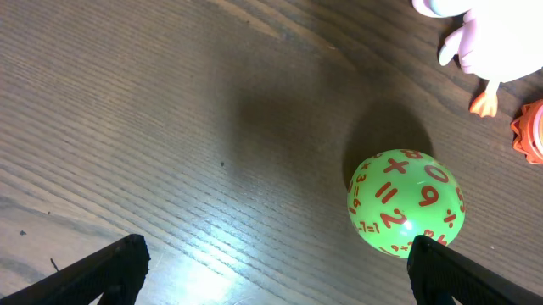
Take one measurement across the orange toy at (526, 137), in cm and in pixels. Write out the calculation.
Actual size: about 4.0 cm
Edge pixels: (526, 105), (526, 158)
Apparent size = 158 - 105 = 53 px
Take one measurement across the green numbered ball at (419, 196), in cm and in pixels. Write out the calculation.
Actual size: about 6.2 cm
Edge pixels: (350, 218), (457, 185)
Apparent size = sqrt((457 - 350)^2 + (218 - 185)^2) = 112 px
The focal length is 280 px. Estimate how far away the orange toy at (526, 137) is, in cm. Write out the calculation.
Distance from the camera = focal length * actual size / apparent size = 280 * 4.0 / 53 = 21.1 cm
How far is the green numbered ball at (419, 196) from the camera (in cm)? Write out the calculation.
Distance from the camera = focal length * actual size / apparent size = 280 * 6.2 / 112 = 15.5 cm
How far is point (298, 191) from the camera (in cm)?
20.7
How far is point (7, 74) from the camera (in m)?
0.20
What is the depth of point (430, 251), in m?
0.09
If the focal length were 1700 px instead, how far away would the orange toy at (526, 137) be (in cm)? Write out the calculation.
Distance from the camera = focal length * actual size / apparent size = 1700 * 4.0 / 53 = 128.3 cm
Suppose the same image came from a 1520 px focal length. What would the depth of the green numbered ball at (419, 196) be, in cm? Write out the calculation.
Distance from the camera = focal length * actual size / apparent size = 1520 * 6.2 / 112 = 84.1 cm
